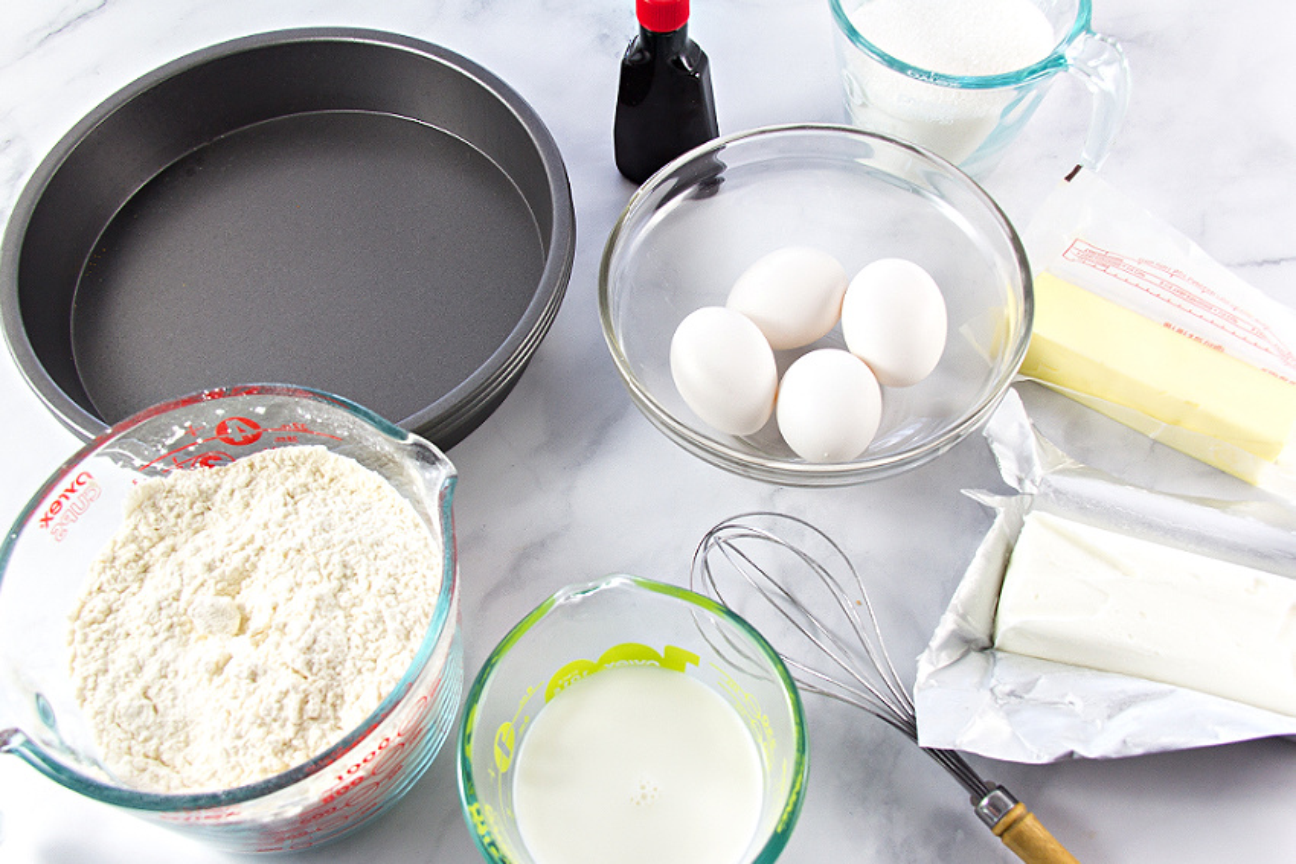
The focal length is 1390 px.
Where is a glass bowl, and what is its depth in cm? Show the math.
Position in the image: (834, 220)
Edge pixels: (606, 253), (1029, 308)
Size in the image = √((1029 - 606)² + (308 - 253)²) = 427 px
Physical size ≈ 18.5 cm
Depth = focal length · physical size / size in the image = 1390 · 18.5 / 427 = 60.2 cm
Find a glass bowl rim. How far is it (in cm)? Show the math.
Position in the image: (787, 465)
Edge pixels: (601, 325), (1031, 325)
Size in the image = 1031 - 601 = 430 px
Physical size ≈ 16.2 cm
Depth = focal length · physical size / size in the image = 1390 · 16.2 / 430 = 52.4 cm
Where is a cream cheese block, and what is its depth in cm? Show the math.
Position in the image: (1147, 613)
Edge pixels: (1004, 576), (1293, 652)
Size in the image = √((1293 - 1004)² + (652 - 576)²) = 299 px
Physical size ≈ 11.3 cm
Depth = focal length · physical size / size in the image = 1390 · 11.3 / 299 = 52.5 cm
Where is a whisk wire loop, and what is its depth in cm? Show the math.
Position in the image: (816, 625)
Edge pixels: (724, 521), (984, 796)
Size in the image = √((984 - 724)² + (796 - 521)²) = 378 px
Physical size ≈ 15.0 cm
Depth = focal length · physical size / size in the image = 1390 · 15.0 / 378 = 55.2 cm
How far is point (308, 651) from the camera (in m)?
0.467
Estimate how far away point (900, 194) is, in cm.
61.3
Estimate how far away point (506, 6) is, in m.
0.735
